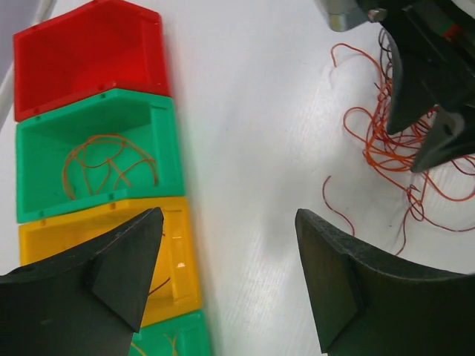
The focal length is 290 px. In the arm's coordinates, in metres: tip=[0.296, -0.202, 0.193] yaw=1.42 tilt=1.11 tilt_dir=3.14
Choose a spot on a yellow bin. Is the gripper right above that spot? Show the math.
Yellow bin: at (182, 245)
Going straight down, the gripper lands at: (281, 227)
Error right in the picture ≈ -0.100 m
Error up in the picture ≈ -0.018 m
Picture right, in the arm's axes = (cos(yaw), sin(yaw)) = (cos(1.42), sin(1.42)) = (0.150, 0.989)
Picture up, in the arm's axes = (-sin(yaw), cos(yaw)) = (-0.989, 0.150)
Move = error right × picture right + error up × picture up = -0.100 × (0.150, 0.989) + (-0.018) × (-0.989, 0.150) = (0.003, -0.102) m
New position = tip + move = (0.296, -0.202) + (0.003, -0.102) = (0.299, -0.304) m
Distance to move = √(0.003² + (-0.102)²) = 0.102 m
Lined up (within 0.02 m)? 0.102 ≥ 0.02, so no
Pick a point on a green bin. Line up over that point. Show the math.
Green bin: at (141, 122)
Going straight down, the gripper lands at: (281, 227)
Error right in the picture ≈ -0.169 m
Error up in the picture ≈ 0.132 m
Picture right, in the arm's axes = (cos(yaw), sin(yaw)) = (cos(1.42), sin(1.42)) = (0.150, 0.989)
Picture up, in the arm's axes = (-sin(yaw), cos(yaw)) = (-0.989, 0.150)
Move = error right × picture right + error up × picture up = -0.169 × (0.150, 0.989) + 0.132 × (-0.989, 0.150) = (-0.156, -0.147) m
New position = tip + move = (0.296, -0.202) + (-0.156, -0.147) = (0.140, -0.349) m
Distance to move = √((-0.156)² + (-0.147)²) = 0.214 m
Already lined up (within 0.02 m)? 0.214 ≥ 0.02, so no
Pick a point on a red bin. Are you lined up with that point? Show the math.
Red bin: at (89, 52)
Going straight down, the gripper lands at: (281, 227)
Error right in the picture ≈ -0.249 m
Error up in the picture ≈ 0.239 m
Picture right, in the arm's axes = (cos(yaw), sin(yaw)) = (cos(1.42), sin(1.42)) = (0.150, 0.989)
Picture up, in the arm's axes = (-sin(yaw), cos(yaw)) = (-0.989, 0.150)
Move = error right × picture right + error up × picture up = -0.249 × (0.150, 0.989) + 0.239 × (-0.989, 0.150) = (-0.274, -0.210) m
New position = tip + move = (0.296, -0.202) + (-0.274, -0.210) = (0.022, -0.412) m
Distance to move = √((-0.274)² + (-0.210)²) = 0.345 m
Lined up (within 0.02 m)? 0.345 ≥ 0.02, so no
